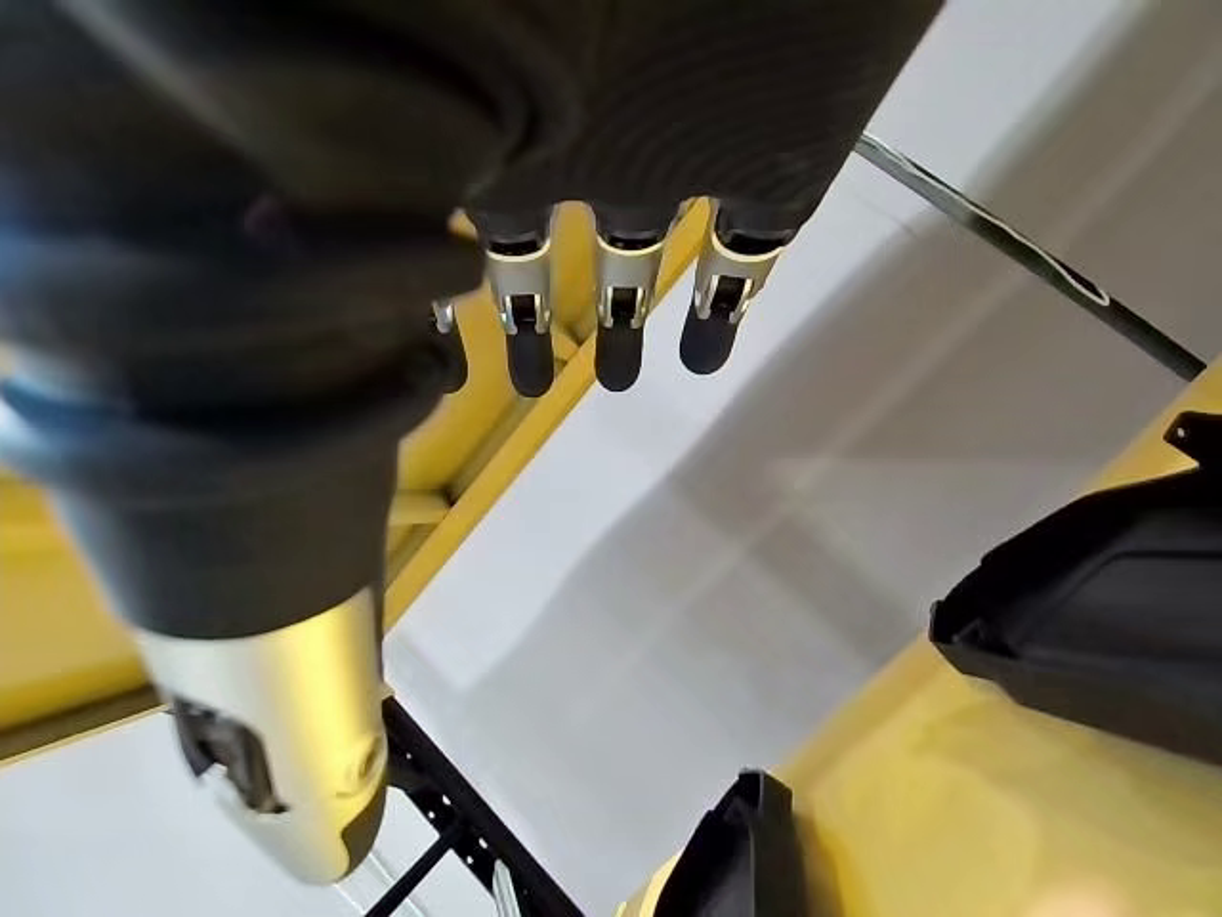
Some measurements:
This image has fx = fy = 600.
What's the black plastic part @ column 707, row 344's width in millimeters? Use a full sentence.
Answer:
The black plastic part @ column 707, row 344 measures 13 mm across.
